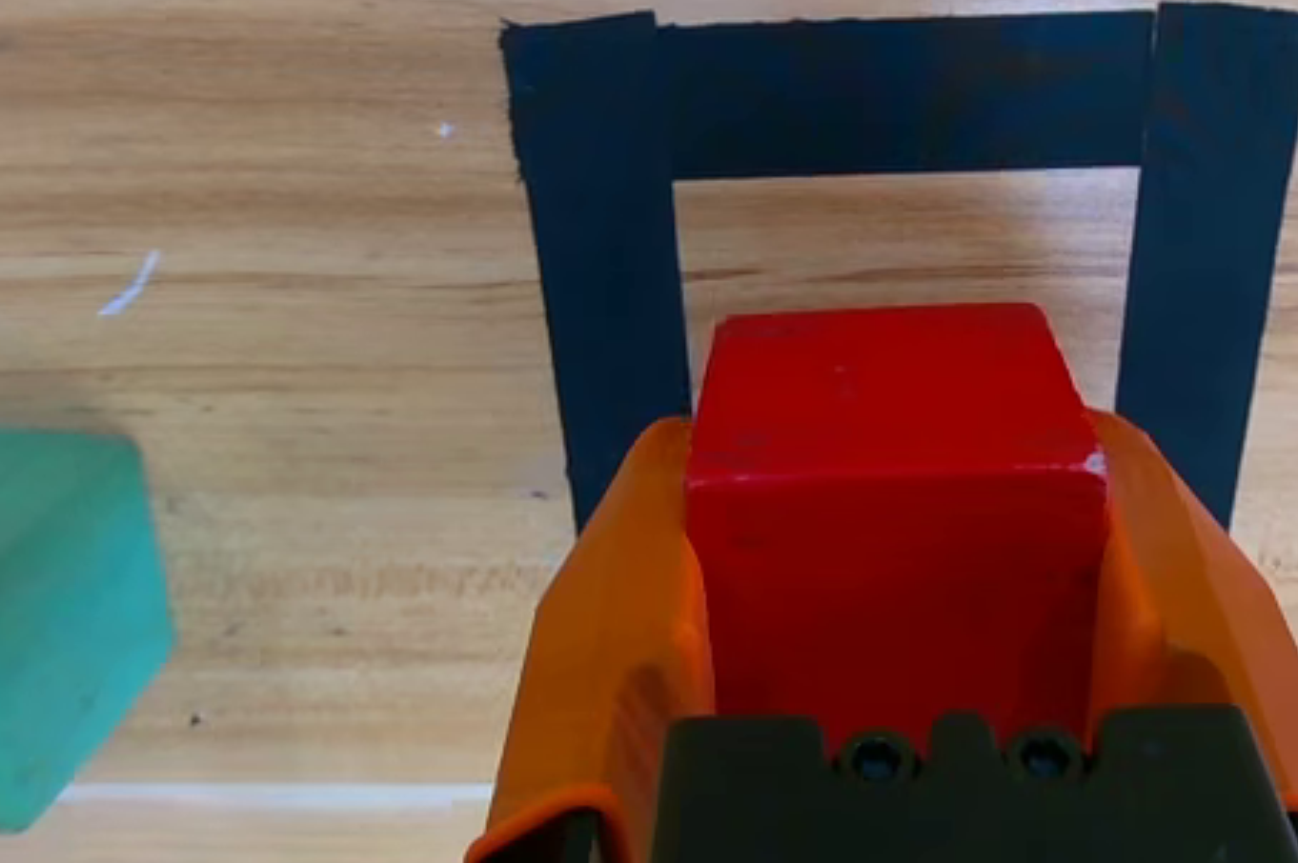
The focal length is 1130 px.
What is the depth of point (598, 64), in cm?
14.4
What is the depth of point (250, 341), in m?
0.162
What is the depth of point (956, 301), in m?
0.158
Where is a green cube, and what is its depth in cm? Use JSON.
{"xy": [38, 638], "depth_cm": 15.0}
